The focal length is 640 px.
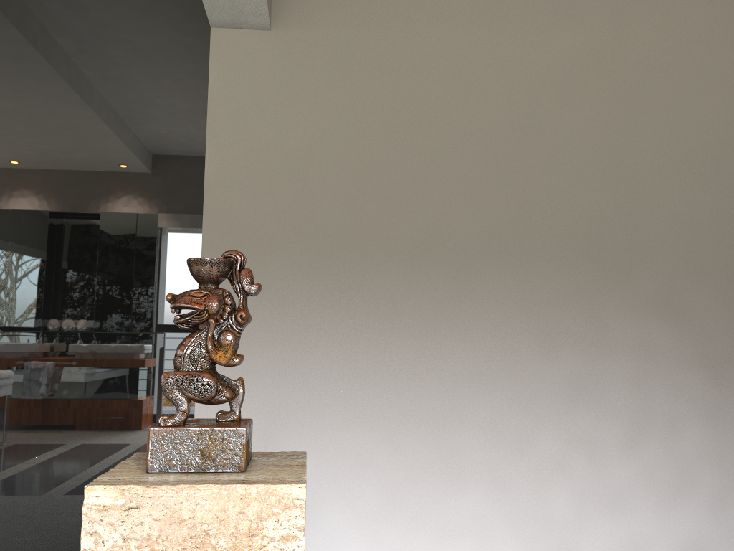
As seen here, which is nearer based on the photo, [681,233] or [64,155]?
[64,155]

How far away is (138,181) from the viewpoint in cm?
276

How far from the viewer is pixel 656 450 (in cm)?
283

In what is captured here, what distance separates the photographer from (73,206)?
273 cm

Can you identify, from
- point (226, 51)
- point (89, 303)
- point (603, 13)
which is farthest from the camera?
point (603, 13)

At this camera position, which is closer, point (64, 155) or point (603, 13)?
point (64, 155)

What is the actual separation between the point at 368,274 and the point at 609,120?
4.46 feet

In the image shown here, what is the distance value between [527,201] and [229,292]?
6.77 ft

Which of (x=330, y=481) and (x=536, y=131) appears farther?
(x=536, y=131)

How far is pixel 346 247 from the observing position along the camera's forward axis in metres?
2.81

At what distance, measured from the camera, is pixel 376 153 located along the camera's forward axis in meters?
2.87

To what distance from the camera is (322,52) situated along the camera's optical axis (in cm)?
290

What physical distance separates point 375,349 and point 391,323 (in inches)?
5.2

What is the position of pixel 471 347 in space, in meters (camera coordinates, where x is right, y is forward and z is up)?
(0.46, 2.81, -0.35)

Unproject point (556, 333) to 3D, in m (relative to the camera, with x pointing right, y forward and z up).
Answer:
(0.85, 2.85, -0.29)

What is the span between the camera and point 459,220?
9.42 ft

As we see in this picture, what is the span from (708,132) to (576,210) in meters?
0.77

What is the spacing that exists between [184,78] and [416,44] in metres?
1.07

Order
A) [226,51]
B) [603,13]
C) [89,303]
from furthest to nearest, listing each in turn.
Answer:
[603,13]
[226,51]
[89,303]

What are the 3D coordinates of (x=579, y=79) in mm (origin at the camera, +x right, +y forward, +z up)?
(1004, 3001, 896)

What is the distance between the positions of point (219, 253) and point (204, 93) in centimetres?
72

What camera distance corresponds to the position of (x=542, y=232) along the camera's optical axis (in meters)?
2.90

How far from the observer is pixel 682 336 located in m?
2.90
